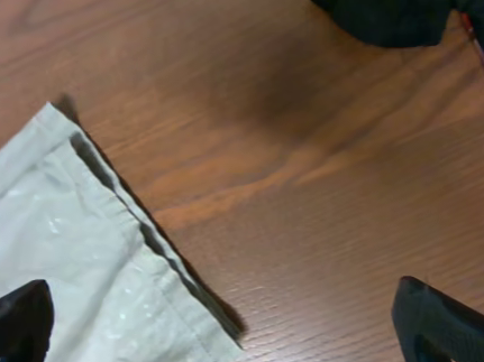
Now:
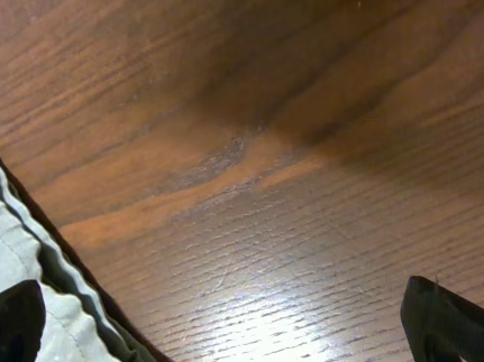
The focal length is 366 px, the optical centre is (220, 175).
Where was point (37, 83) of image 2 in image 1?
[145, 116]
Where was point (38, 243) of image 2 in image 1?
[138, 222]
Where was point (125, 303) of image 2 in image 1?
[199, 265]
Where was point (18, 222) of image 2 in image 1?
[125, 207]
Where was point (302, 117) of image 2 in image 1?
[323, 138]
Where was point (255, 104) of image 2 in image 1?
[293, 131]
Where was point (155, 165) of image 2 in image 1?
[226, 169]
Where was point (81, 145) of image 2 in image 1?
[174, 156]
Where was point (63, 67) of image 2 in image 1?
[165, 106]
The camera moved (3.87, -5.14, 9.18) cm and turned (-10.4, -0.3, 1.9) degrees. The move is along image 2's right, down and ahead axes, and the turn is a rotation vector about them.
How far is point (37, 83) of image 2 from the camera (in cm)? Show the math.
Same point in image 1: (145, 116)
Lens distortion: small
Without the rotation = (145, 116) rotated by (10.4, 0.3, -1.9) degrees = (140, 48)
Shift in x = 140 - 37 = 103 px
Pixels from centre = 140 - 220 = -80 px
Depth = (focal length · move right - pixels from centre · move ahead) / shift = (366 · 3.87 - (-80) · 9.18) / 103 = (1416.42 - (-734.4)) / 103 = 2150.82 / 103 = 20.9 cm
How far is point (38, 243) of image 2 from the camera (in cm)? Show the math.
Same point in image 1: (138, 222)
Lens distortion: small
Without the rotation = (138, 222) rotated by (10.4, 0.3, -1.9) degrees = (141, 158)
Shift in x = 141 - 38 = 103 px
Pixels from centre = 141 - 220 = -79 px
Depth = (focal length · move right - pixels from centre · move ahead) / shift = (366 · 3.87 - (-79) · 9.18) / 103 = (1416.42 - (-725.22)) / 103 = 2141.64 / 103 = 20.8 cm
